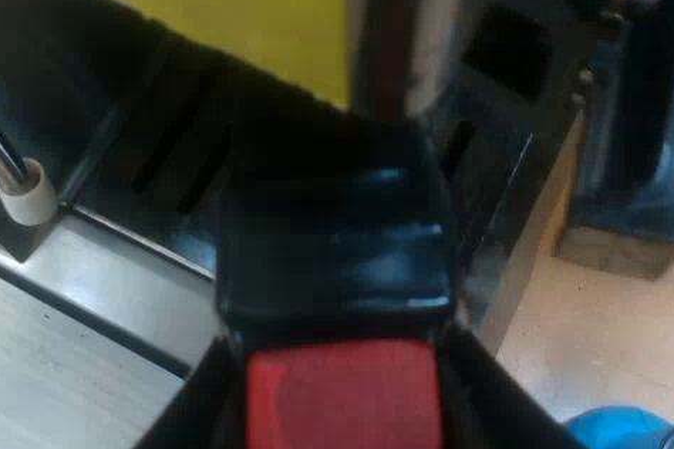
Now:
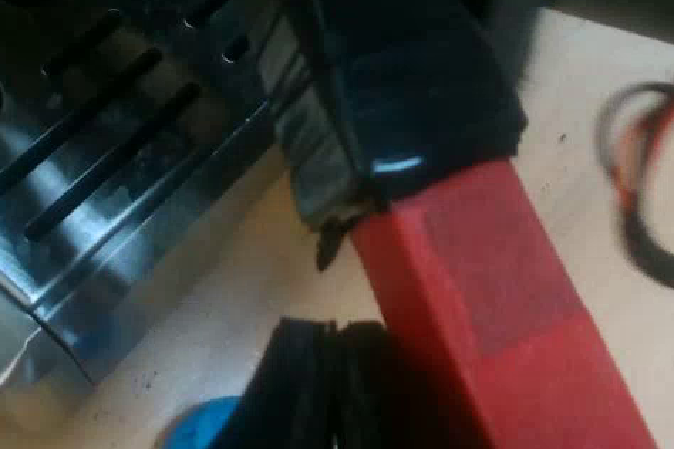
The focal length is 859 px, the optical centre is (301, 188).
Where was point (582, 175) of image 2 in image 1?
out of view
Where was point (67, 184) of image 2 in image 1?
hidden
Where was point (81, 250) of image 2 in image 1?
hidden
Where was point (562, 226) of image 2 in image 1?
out of view
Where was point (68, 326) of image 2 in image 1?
hidden
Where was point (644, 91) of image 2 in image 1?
out of view
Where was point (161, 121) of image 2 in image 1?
[450, 165]
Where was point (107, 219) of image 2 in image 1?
hidden
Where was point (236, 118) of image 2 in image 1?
[518, 140]
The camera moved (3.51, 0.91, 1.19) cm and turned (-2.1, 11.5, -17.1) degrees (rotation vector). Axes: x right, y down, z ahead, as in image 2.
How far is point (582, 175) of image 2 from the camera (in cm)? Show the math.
Same point in image 1: out of view, so can't triangulate
Depth ≈ 34.9 cm
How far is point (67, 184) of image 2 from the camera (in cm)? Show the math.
Same point in image 1: hidden, so can't triangulate
Depth ≈ 23.7 cm
